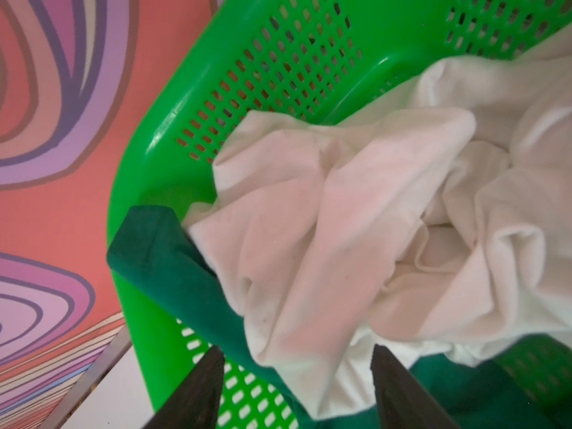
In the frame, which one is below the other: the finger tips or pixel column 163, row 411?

pixel column 163, row 411

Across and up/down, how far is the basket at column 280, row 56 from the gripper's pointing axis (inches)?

0.3 in to the left; 4.1 in up

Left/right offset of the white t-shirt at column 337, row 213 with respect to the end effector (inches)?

0.8 in to the right

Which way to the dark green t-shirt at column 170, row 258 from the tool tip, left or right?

left

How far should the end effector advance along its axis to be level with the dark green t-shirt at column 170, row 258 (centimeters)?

around 4.8 cm

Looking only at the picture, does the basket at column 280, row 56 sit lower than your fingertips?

no

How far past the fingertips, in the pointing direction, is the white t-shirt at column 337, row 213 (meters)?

around 0.039 m

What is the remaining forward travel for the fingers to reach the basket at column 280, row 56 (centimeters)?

around 11.8 cm

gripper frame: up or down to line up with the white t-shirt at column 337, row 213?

up

